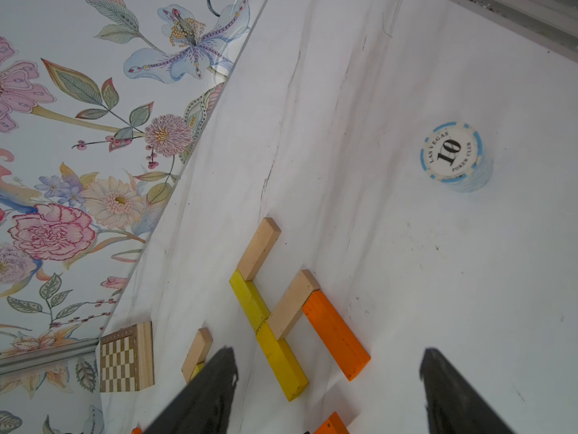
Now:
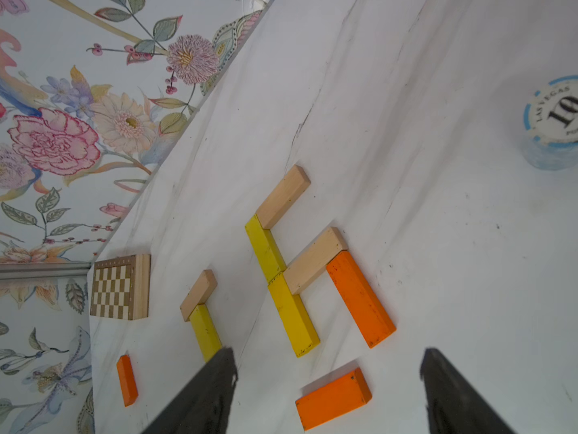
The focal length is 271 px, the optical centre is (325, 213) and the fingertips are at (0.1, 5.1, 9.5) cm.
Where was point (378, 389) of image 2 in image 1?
[364, 421]
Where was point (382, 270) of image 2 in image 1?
[351, 303]
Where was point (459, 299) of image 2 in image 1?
[417, 320]
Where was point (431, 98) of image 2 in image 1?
[366, 142]
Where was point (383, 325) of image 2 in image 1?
[357, 357]
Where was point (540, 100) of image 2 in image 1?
[429, 145]
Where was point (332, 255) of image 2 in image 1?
[306, 297]
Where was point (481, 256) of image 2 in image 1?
[428, 277]
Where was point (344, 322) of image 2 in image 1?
[326, 359]
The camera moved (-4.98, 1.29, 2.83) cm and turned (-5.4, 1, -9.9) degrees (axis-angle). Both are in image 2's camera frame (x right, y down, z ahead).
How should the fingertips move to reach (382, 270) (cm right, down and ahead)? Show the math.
Same point in image 1: (351, 303)
Lens distortion: small
With the camera's turn undone = (351, 303) rotated by (5.4, -1, 9.9) degrees = (332, 278)
Disparity in x = 332 - 382 = -50 px
Pixels from centre = 332 - 325 = 7 px
Depth = (focal length * move right - pixels from centre * move ahead) / disparity = (271 * (-4.98) - 7 * 2.83) / (-50) = (-1349.58 - 19.81) / (-50) = -1369.39 / (-50) = 27.4 cm
Right of the camera ≈ 5.8 cm
Down from the camera ≈ 5.4 cm
From the fingertips = (right, down, depth) - fingertips = (5.8, 5.4, 27.4) - (0.1, 5.1, 9.5) = (5.7, 0.3, 17.9) cm
Would closing now pinch that exact spot? no
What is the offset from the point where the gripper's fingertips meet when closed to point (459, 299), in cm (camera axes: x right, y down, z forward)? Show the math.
Same point in image 1: (417, 320)
Lens distortion: small
With the camera's turn undone = (417, 320) rotated by (5.4, -1, 9.9) degrees = (392, 304)
Disparity in x = 392 - 459 = -67 px
Pixels from centre = 392 - 325 = 67 px
Depth = (focal length * move right - pixels from centre * move ahead) / disparity = (271 * (-4.98) - 67 * 2.83) / (-67) = (-1349.58 - 189.61) / (-67) = -1539.19 / (-67) = 23.0 cm
Right of the camera ≈ 11.4 cm
Down from the camera ≈ 6.8 cm
From the fingertips = (right, down, depth) - fingertips = (11.4, 6.8, 23.0) - (0.1, 5.1, 9.5) = (11.3, 1.7, 13.5) cm
Would closing now pinch that exact spot? no
